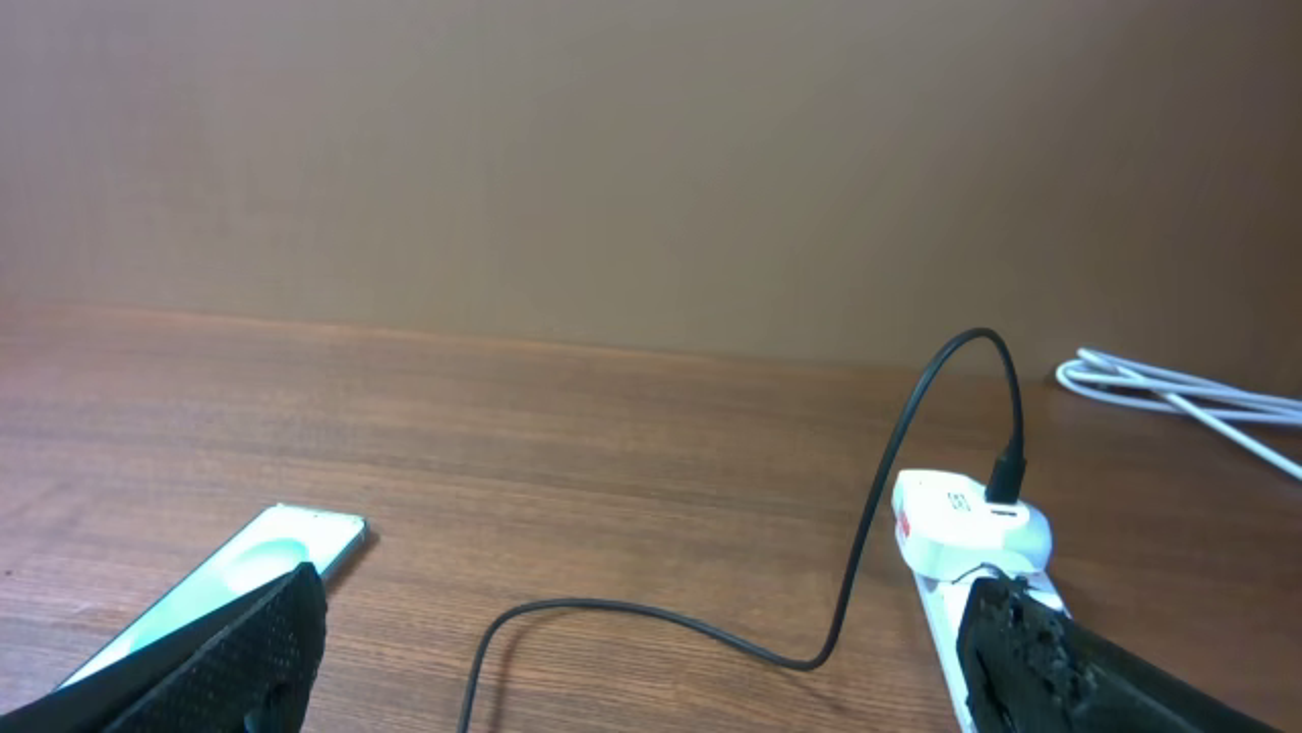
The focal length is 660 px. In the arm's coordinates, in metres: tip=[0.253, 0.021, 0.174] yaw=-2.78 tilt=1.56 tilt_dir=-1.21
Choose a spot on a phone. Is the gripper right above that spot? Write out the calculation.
Phone: at (291, 536)
Spot straight below the gripper: below the image
Offset right in the image ≈ -0.195 m
Offset up in the image ≈ 0.222 m
Image right, in the arm's axes = (cos(yaw), sin(yaw)) = (cos(-2.78), sin(-2.78)) = (-0.935, -0.354)
Image up, in the arm's axes = (-sin(yaw), cos(yaw)) = (0.354, -0.935)
Move = offset right × image right + offset up × image up = -0.195 × (-0.935, -0.354) + 0.222 × (0.354, -0.935) = (0.261, -0.139) m
Target = tip + move = (0.253, 0.021) + (0.261, -0.139) = (0.514, -0.118) m
Length of the move = √(0.261² + (-0.139)²) = 0.296 m
Lined up (within 0.02 m)? 0.296 ≥ 0.02, so no
